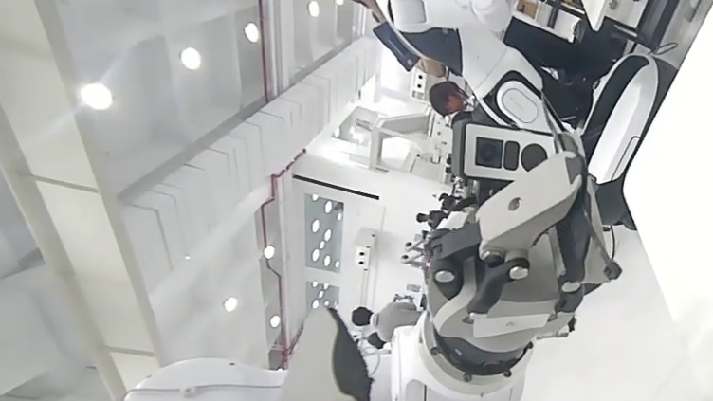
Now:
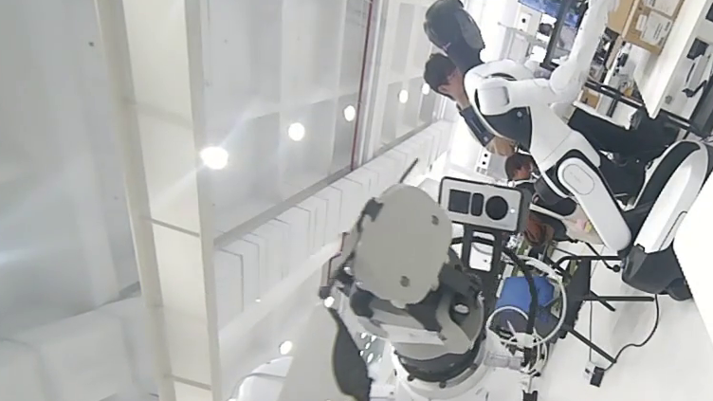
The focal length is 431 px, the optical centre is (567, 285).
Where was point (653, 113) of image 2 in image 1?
[597, 23]
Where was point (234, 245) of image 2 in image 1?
[144, 198]
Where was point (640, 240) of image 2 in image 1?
[591, 169]
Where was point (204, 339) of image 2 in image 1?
[133, 306]
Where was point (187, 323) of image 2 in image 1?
[108, 290]
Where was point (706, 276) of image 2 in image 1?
[653, 229]
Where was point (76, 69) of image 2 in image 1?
out of view
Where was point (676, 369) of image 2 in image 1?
[634, 297]
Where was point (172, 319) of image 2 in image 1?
[89, 288]
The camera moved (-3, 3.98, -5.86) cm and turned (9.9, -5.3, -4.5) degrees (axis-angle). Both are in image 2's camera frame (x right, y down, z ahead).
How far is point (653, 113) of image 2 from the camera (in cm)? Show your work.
Same point in image 1: (597, 23)
Lens distortion: small
Without the rotation = (597, 23) rotated by (-9.9, 5.3, 4.5) degrees = (650, 118)
Disparity in y = 118 − 113 = 5 px, too small to triangulate
Depth by eye ≈ 148.3 cm
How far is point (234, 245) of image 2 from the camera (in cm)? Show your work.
Same point in image 1: (144, 198)
Lens distortion: too large to triangulate
Depth by eye ≈ 439.2 cm
